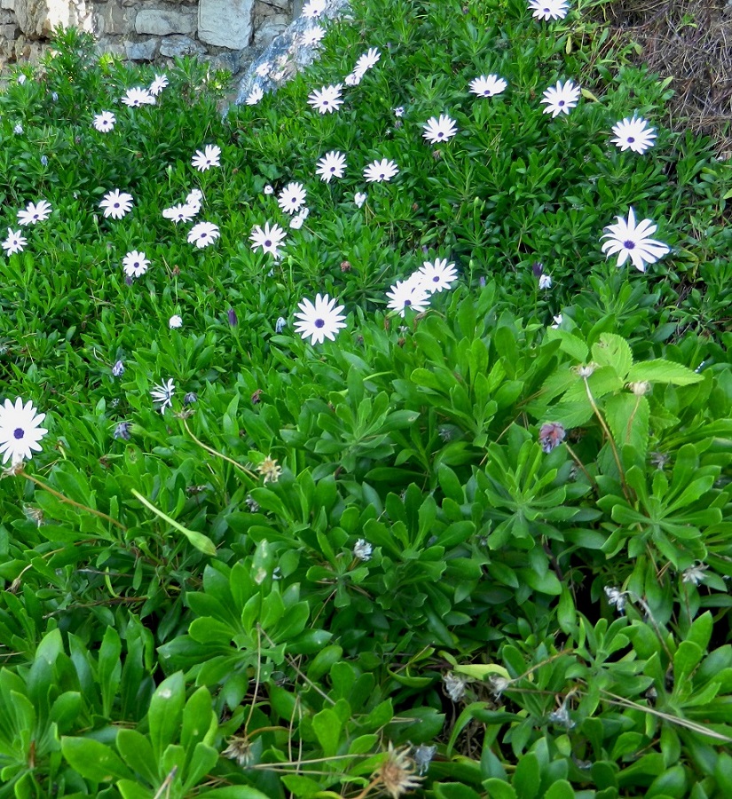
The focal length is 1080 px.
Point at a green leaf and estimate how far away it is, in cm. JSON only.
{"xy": [166, 712], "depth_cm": 73.1}
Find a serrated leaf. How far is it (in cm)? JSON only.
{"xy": [662, 373], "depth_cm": 93.3}
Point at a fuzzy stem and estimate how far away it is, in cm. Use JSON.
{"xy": [73, 501], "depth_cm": 95.5}
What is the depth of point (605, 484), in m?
0.88
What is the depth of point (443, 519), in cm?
90.4
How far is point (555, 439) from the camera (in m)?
0.89
